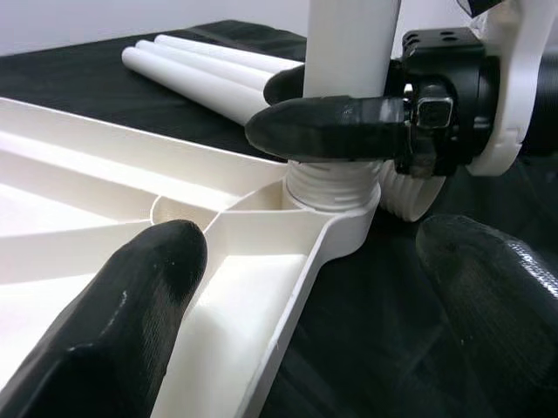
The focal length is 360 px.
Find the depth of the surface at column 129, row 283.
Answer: Measured from the camera, the surface at column 129, row 283 is 6.3 centimetres away.
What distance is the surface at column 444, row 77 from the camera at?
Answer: The z-distance from the camera to the surface at column 444, row 77 is 13.3 centimetres.
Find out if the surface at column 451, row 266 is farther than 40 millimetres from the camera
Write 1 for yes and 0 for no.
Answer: 1
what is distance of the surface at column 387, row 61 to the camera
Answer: The z-distance from the camera to the surface at column 387, row 61 is 14.0 centimetres.
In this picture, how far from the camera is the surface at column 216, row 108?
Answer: Looking through the camera, the surface at column 216, row 108 is about 31.4 centimetres away.
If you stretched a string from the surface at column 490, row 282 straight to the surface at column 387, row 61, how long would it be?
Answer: The segment joining the surface at column 490, row 282 and the surface at column 387, row 61 has a length of 10.3 centimetres.
